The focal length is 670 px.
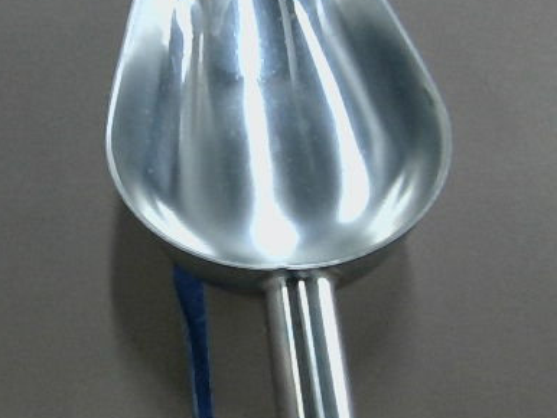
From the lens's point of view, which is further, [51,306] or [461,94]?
[461,94]

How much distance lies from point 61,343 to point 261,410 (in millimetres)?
67

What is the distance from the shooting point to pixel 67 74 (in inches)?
9.54

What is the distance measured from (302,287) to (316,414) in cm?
3.3

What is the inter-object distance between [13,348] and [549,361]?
0.558ft

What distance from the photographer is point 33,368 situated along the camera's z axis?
0.677 feet

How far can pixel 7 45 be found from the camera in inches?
9.64

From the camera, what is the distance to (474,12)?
0.261m

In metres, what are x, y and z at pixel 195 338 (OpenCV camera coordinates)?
(-0.027, 0.042, 0.213)

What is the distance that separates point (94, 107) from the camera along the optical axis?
0.239 m

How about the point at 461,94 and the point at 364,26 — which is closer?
the point at 364,26

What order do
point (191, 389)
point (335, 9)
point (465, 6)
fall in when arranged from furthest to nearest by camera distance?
point (465, 6) → point (335, 9) → point (191, 389)

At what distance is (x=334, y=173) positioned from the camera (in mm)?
205

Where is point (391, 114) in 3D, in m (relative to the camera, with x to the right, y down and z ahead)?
(0.035, -0.029, 0.210)

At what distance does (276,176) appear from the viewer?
206 millimetres

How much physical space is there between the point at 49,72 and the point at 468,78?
15.4 cm

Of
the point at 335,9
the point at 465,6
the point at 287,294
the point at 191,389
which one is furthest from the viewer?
the point at 465,6

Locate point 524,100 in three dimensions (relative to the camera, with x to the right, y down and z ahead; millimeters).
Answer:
(88, -39, 250)

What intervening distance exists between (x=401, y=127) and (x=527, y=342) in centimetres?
8.0

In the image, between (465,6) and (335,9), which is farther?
(465,6)

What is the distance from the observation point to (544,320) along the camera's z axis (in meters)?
0.224

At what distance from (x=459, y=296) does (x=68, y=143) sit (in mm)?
144

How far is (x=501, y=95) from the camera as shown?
0.250 metres
